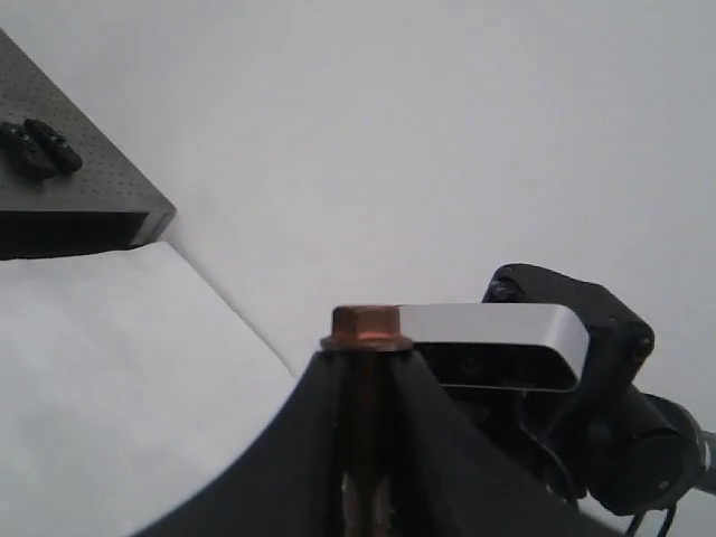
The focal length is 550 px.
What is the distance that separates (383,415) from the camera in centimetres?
10.5

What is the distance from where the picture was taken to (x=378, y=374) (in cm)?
10.6

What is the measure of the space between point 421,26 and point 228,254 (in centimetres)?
45.8

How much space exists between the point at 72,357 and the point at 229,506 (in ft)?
2.049

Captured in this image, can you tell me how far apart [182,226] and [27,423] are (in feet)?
1.526

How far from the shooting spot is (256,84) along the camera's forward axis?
0.863 meters

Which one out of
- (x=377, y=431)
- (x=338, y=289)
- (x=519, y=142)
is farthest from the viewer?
(x=338, y=289)

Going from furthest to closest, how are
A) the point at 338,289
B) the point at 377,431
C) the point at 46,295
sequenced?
the point at 338,289 > the point at 46,295 > the point at 377,431

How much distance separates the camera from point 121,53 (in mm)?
949

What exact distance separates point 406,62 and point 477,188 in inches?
8.03

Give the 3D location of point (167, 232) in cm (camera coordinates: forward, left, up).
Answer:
(94.2, 32.5, 2.1)

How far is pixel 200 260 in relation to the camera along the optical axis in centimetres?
92.5

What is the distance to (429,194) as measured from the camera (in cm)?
78.2

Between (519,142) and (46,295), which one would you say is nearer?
(46,295)

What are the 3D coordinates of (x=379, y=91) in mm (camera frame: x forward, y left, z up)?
(795, -30, 220)

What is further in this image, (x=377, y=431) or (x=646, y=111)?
(x=646, y=111)

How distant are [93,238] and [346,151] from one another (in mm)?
389

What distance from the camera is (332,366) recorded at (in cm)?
10.6

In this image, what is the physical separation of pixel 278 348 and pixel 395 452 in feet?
2.650

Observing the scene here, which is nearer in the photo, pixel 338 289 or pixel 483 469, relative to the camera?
pixel 483 469

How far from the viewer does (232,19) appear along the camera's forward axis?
0.869 m

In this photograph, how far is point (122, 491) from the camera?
0.520m

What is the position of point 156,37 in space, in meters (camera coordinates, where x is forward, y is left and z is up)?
(0.922, 0.335, 0.342)
